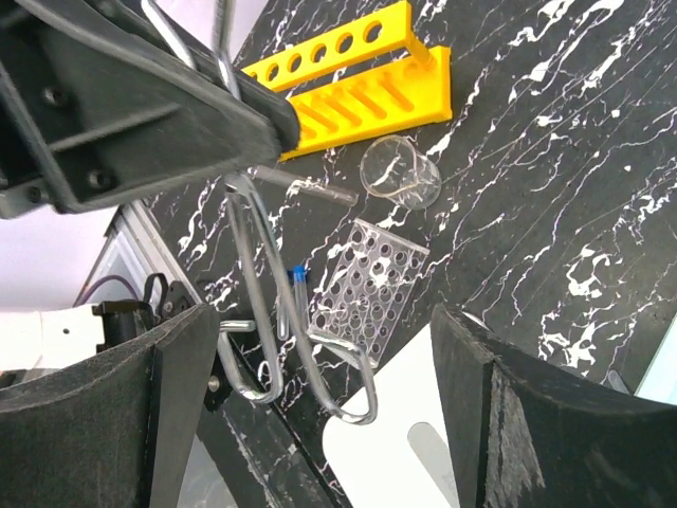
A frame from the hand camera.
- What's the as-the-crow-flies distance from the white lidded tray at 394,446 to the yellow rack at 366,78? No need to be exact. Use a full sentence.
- A straight line from the white lidded tray at 394,446 to the yellow rack at 366,78 would be 0.39m long.
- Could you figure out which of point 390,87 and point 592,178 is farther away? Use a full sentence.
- Of point 390,87 and point 592,178, the camera is farther from point 390,87.
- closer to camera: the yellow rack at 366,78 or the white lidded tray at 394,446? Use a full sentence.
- In this photo, of the yellow rack at 366,78 and the white lidded tray at 394,446, the one closer to the camera is the white lidded tray.
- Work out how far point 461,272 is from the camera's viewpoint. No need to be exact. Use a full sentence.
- Seen from the camera, point 461,272 lies at a depth of 0.43m.
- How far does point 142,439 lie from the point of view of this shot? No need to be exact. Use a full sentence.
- Point 142,439 lies at roughly 0.09m from the camera.
